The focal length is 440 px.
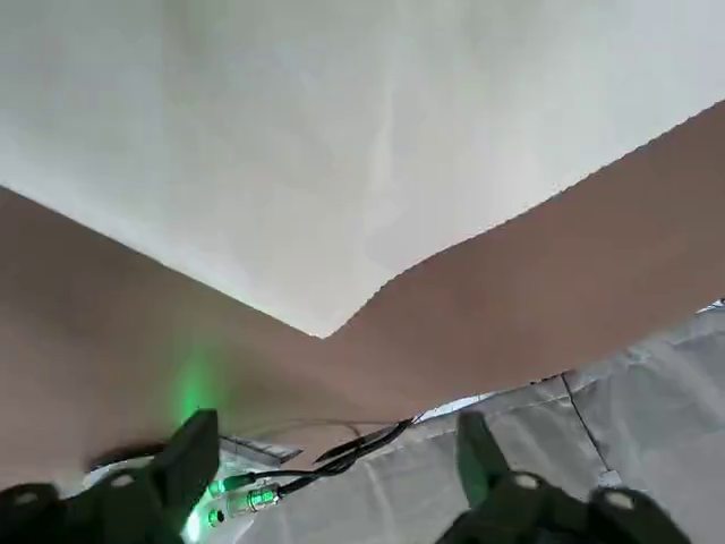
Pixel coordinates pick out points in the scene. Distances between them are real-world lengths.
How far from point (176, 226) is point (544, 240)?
0.774 ft

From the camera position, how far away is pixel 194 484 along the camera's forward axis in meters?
0.125

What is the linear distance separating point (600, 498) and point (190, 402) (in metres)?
0.374

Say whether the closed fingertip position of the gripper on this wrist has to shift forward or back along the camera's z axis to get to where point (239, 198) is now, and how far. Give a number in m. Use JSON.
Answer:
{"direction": "forward", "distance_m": 0.064}

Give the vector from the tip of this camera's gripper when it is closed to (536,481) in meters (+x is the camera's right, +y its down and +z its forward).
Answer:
(0.046, -0.006, -0.059)

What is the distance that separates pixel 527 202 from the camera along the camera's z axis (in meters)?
0.268

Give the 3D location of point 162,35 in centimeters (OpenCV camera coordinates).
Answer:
(-7.1, -8.6, 15.4)

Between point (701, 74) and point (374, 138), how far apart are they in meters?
0.166

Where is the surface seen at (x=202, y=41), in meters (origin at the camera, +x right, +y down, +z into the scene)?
(-0.059, -0.086, 0.158)

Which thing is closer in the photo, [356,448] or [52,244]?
[52,244]

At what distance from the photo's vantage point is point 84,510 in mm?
97

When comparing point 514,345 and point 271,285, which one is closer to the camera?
point 271,285

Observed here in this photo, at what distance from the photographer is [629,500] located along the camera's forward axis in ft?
0.294

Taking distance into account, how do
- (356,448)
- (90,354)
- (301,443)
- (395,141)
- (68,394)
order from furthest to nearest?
(356,448) > (301,443) > (68,394) > (90,354) > (395,141)

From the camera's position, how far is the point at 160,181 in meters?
0.202

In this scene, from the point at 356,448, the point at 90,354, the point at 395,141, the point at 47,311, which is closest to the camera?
the point at 395,141

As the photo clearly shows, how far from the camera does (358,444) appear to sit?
2.033ft

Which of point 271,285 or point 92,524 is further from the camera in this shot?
point 271,285

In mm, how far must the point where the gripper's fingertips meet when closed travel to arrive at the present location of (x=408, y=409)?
401

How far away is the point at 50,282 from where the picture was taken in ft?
0.786

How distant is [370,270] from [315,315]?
0.057 metres

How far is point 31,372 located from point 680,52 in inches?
16.90

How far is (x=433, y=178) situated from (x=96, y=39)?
0.158 meters

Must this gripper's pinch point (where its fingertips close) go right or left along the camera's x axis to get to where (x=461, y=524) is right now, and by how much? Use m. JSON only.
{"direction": "right", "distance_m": 0.025}

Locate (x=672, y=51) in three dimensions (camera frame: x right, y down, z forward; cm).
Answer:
(14.2, -10.5, 20.2)

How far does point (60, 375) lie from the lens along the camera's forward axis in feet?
1.035

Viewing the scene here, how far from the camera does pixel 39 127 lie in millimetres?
170
